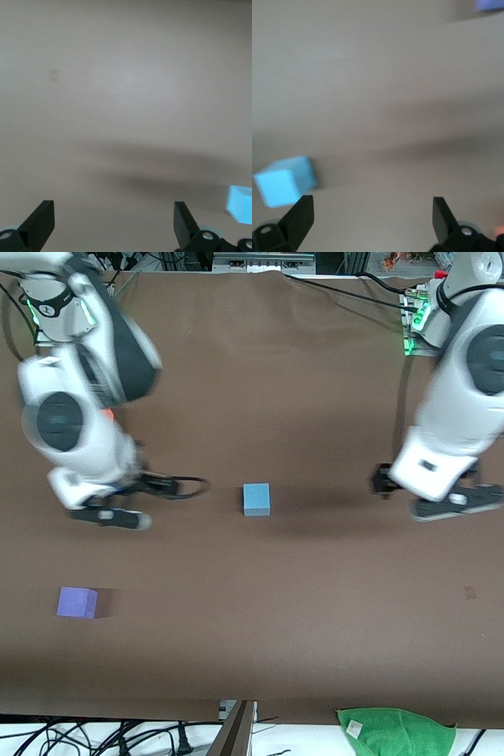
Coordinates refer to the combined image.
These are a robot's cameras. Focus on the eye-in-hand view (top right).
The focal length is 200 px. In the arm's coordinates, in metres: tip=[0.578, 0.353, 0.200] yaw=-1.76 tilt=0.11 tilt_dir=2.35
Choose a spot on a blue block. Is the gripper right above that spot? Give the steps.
Blue block: at (284, 181)
Spot straight below the gripper: (388, 136)
Gap right in the picture ≈ -0.165 m
Gap up in the picture ≈ -0.059 m
Picture right, in the arm's axes = (cos(yaw), sin(yaw)) = (cos(-1.76), sin(-1.76)) = (-0.188, -0.982)
Picture up, in the arm's axes = (-sin(yaw), cos(yaw)) = (0.982, -0.188)
Move = gap right * picture right + gap up * picture up = -0.165 * (-0.188, -0.982) + (-0.059) * (0.982, -0.188) = (-0.027, 0.173) m
Target = tip + move = (0.578, 0.353) + (-0.027, 0.173) = (0.551, 0.526) m
Distance to move = sqrt((-0.027)^2 + 0.173^2) = 0.175 m
Lined up (within 0.02 m)? 0.175 >= 0.02, so no
